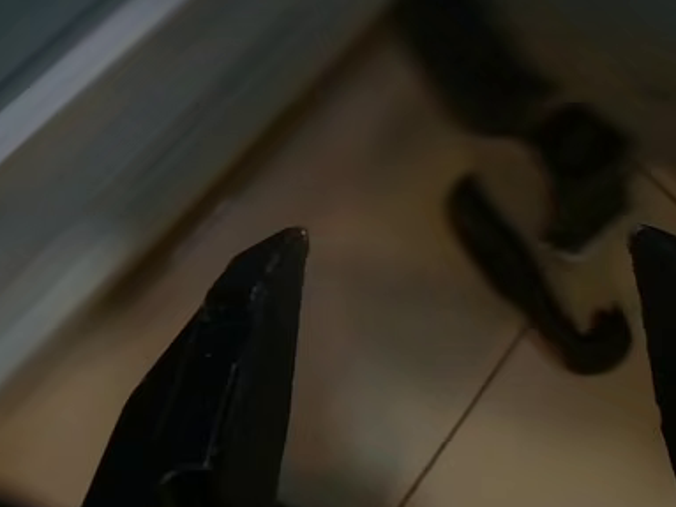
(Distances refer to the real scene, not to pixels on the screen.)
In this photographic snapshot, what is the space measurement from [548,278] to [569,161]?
17.8cm

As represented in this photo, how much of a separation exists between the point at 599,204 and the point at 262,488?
1.133 ft

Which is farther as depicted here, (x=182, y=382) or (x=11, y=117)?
(x=11, y=117)

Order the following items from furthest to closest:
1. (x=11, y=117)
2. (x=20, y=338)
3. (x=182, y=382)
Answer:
(x=20, y=338) > (x=11, y=117) > (x=182, y=382)

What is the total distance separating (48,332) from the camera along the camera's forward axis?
1.691ft

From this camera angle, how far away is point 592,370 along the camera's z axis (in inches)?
23.43

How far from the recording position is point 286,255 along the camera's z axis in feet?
0.336

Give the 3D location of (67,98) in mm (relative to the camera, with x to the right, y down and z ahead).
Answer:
(-87, -51, 237)

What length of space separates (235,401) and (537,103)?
0.260m

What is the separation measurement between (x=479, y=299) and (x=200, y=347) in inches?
21.28

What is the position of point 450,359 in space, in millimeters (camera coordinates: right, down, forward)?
(96, 89, 601)

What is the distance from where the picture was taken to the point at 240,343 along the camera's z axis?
0.083 meters

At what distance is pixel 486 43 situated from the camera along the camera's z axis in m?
0.296

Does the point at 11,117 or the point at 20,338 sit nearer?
the point at 11,117

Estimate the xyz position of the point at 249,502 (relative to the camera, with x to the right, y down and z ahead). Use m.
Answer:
(-0.009, 0.027, 0.081)

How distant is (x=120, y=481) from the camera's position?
2.82 inches

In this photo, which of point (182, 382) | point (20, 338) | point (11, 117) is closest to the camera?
point (182, 382)

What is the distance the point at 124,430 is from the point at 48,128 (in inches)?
7.56

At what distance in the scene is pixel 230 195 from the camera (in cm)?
60.4

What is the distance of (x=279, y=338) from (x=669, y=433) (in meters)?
0.053

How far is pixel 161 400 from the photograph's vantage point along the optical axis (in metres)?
0.078

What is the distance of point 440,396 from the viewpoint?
1.963 ft
